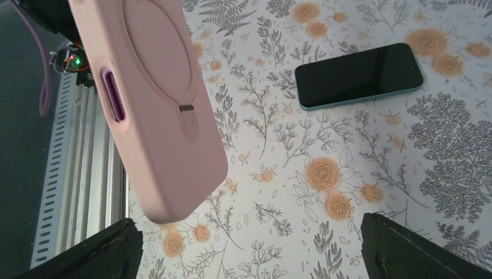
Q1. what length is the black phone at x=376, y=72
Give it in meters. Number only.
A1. 0.146

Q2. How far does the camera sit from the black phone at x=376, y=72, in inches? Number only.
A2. 12.3

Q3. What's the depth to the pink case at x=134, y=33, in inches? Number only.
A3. 3.7

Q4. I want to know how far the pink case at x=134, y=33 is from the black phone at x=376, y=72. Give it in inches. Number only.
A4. 11.9

